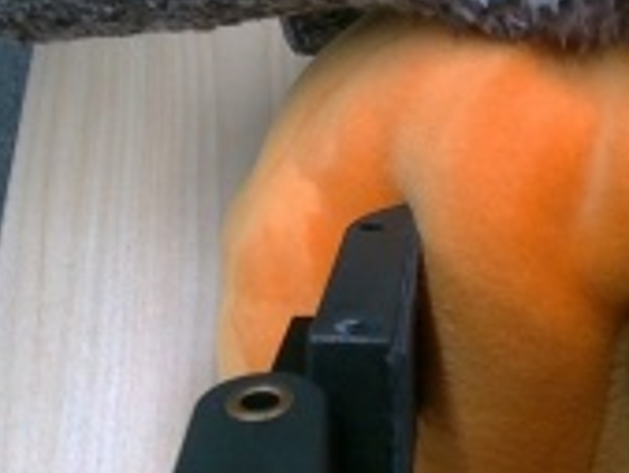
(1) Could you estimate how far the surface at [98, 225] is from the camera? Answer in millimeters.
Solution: 244 millimeters
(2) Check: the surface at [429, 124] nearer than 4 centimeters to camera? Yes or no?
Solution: No
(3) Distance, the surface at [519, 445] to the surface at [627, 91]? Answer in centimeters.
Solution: 4.1 centimeters
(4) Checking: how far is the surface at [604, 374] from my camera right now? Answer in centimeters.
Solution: 8.4 centimeters
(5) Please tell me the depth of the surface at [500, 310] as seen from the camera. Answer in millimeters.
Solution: 81 millimeters
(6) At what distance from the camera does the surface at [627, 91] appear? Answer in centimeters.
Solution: 8.5 centimeters
